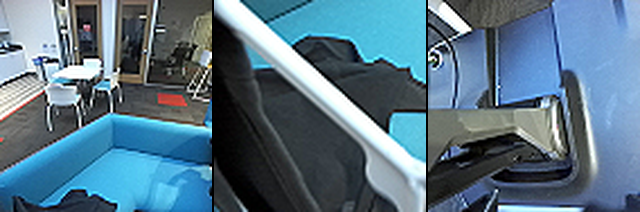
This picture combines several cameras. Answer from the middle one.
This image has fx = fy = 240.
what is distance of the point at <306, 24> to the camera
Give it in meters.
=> I'd say 0.585 m.
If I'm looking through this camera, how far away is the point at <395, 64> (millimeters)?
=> Approximately 575 mm.
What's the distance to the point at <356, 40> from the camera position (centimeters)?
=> It's 58.8 cm away.
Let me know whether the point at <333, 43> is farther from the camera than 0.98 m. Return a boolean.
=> False
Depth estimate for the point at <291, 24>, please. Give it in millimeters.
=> It's about 577 mm away.
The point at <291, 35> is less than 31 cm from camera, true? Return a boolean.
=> False
